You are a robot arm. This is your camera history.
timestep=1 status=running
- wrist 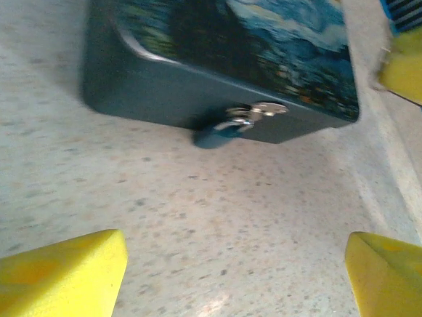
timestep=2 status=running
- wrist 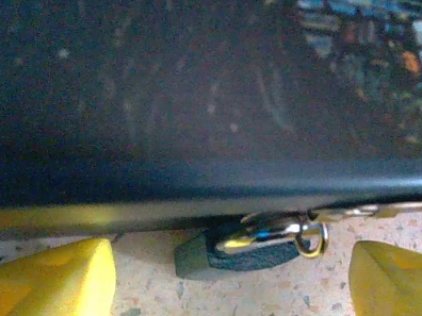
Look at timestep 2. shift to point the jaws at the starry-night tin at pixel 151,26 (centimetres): 0.7 left / 6.2 up
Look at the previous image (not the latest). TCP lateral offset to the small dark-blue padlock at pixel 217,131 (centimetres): 1.2 left
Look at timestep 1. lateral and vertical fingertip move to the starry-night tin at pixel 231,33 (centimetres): 0.3 left / 5.7 up
